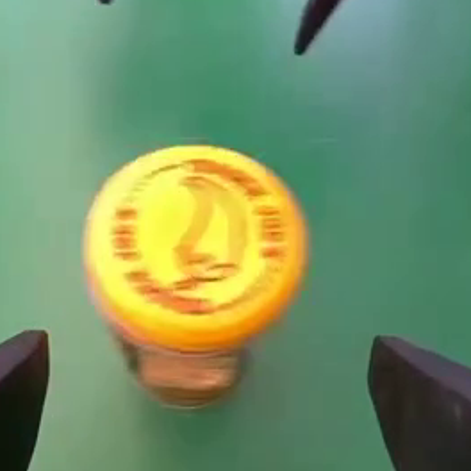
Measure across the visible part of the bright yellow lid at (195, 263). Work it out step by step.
Real span ≈ 5.2 cm
Edges: (195, 147), (195, 350)
Span in pixels = 350 - 147 = 203 px
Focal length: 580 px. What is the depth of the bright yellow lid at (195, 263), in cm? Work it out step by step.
Depth = focal length · real span / span in pixels = 580 · 5.2 / 203 = 14.9 cm
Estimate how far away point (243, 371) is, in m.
0.225
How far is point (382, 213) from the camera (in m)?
0.249
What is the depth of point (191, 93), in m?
0.276
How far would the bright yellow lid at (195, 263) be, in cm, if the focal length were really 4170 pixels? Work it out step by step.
Depth = focal length · real span / span in pixels = 4170 · 5.2 / 203 = 106.8 cm
